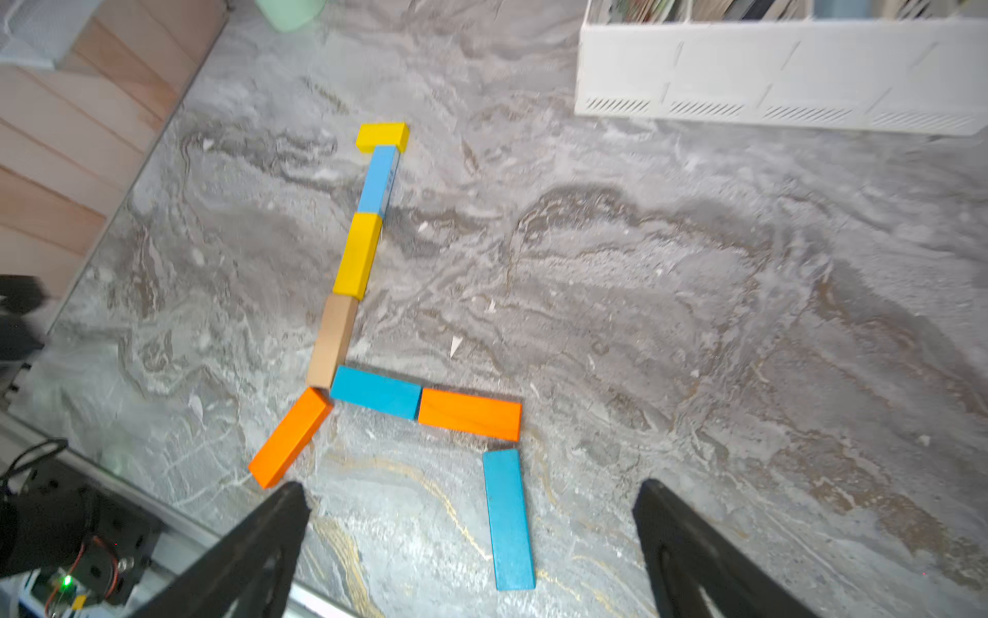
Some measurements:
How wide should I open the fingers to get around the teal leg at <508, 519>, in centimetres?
~3.0 centimetres
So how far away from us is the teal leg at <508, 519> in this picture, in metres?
~0.271 metres
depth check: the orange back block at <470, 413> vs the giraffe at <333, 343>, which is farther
the giraffe
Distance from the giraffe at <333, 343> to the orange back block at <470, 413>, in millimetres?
~157 millimetres
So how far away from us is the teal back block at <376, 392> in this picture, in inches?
~12.9 inches
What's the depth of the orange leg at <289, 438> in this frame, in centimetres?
~33.3 centimetres
